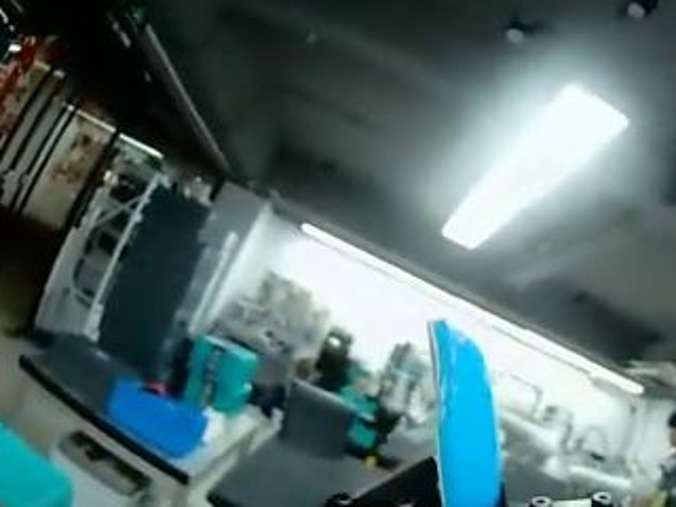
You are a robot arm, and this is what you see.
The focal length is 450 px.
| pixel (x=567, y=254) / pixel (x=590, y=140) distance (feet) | 6 |
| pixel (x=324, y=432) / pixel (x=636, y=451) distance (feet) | 14 |
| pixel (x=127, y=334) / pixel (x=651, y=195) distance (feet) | 10 |
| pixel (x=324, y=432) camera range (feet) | 8 |
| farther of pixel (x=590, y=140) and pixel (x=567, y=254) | pixel (x=567, y=254) |
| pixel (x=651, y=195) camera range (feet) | 8 |
